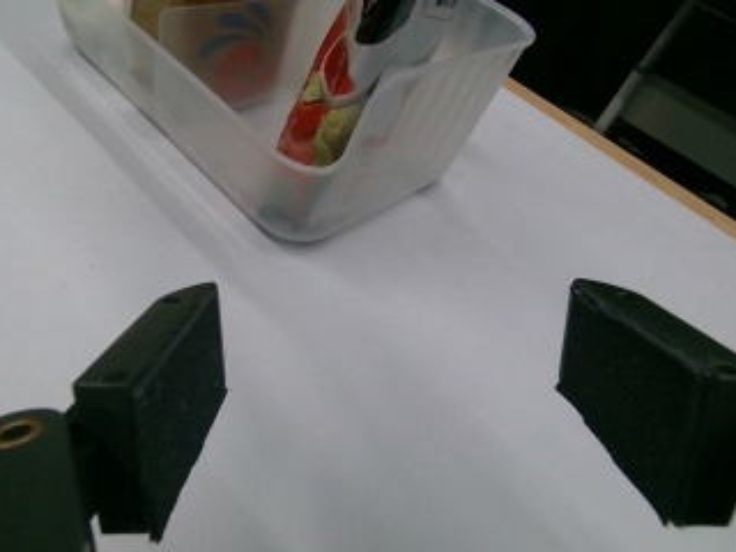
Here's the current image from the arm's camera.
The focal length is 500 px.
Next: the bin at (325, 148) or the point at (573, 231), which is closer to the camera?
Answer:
the bin at (325, 148)
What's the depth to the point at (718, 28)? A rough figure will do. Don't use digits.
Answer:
one hundred thirty-nine centimetres
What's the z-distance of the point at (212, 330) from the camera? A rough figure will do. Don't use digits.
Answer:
nine centimetres
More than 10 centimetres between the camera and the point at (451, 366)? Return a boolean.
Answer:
true
